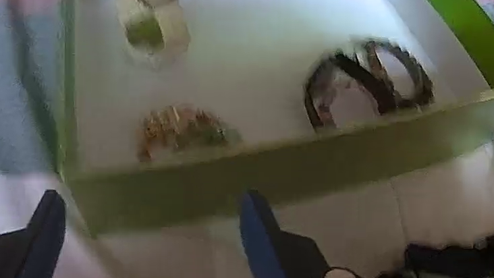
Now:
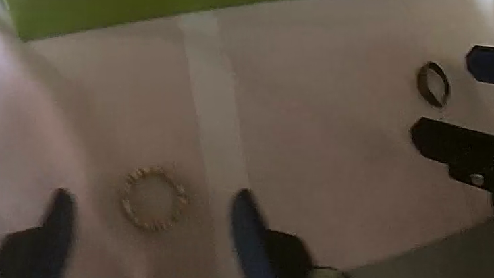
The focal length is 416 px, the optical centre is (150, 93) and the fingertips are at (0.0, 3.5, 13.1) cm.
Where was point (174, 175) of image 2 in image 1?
out of view
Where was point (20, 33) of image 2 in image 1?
[90, 230]
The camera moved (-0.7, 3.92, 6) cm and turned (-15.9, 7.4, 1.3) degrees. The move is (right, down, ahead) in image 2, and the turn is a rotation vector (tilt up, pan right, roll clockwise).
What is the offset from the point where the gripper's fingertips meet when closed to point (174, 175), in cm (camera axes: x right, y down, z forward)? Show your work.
In image 1: out of view, so can't triangulate
Estimated depth ≈ 14.0 cm
Right of the camera = (x − centre x) × depth ÷ focal length = (174 − 150) × 14.0 ÷ 416 = 0.8 cm
Down from the camera = (y − centre y) × depth ÷ focal length = (175 − 93) × 14.0 ÷ 416 = 2.8 cm
Offset = (right, down, depth) − fingertips = (0.8, 2.8, 14.0) − (0.0, 3.5, 13.1) = (0.8, -0.7, 0.9) cm
Between the fingers? maybe
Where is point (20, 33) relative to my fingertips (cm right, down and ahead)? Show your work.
In image 1: (90, 230)
Lens distortion: too large to triangulate
Estimated depth ≈ 15.2 cm
Right of the camera ≈ -4.9 cm
Down from the camera ≈ -2.3 cm
Offset = (right, down, depth) − fingertips = (-4.9, -2.3, 15.2) − (0.0, 3.5, 13.1) = (-4.9, -5.8, 2.1) cm
Between the fingers? no
